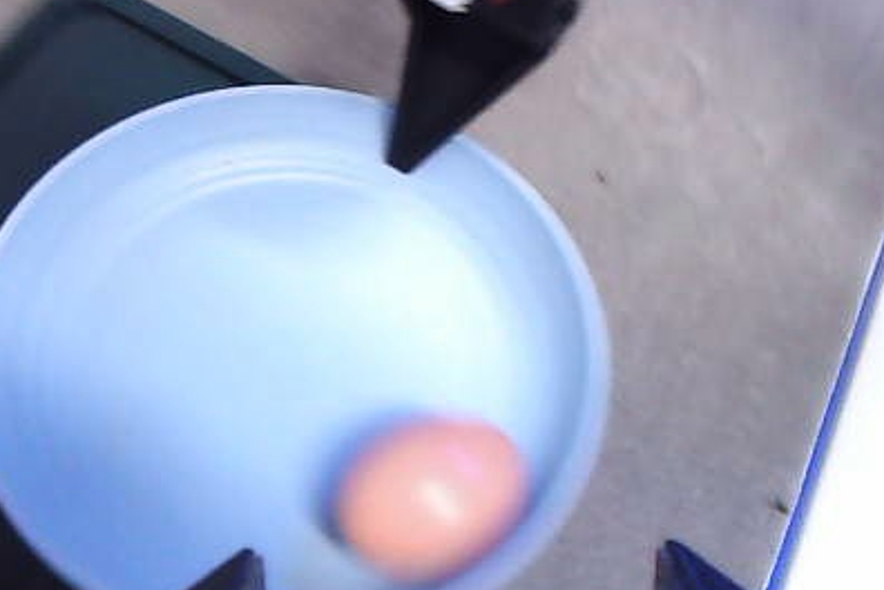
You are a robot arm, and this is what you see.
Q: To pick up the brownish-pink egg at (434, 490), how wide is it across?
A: I'd say 6.0 centimeters.
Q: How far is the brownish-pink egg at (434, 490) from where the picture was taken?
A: Around 30.8 centimeters.
